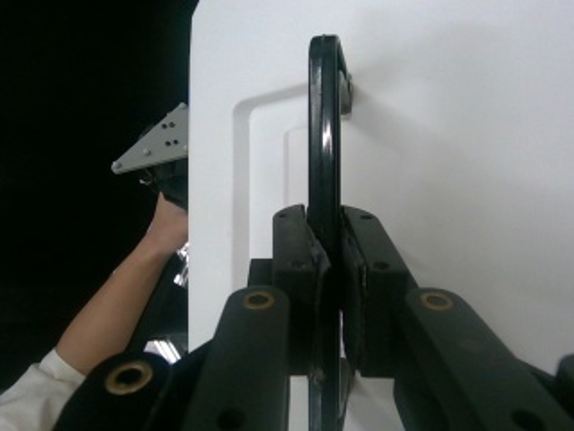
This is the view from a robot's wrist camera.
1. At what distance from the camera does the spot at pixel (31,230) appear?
roughly 113.3cm
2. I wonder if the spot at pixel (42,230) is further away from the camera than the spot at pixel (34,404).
yes
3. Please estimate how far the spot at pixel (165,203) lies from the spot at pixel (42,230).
roughly 92.3cm
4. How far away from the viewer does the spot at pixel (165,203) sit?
roughly 44.0cm
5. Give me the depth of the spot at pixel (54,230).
roughly 117.1cm
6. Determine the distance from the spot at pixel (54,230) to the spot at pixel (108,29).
roughly 60.2cm
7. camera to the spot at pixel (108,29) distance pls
roughly 103.7cm
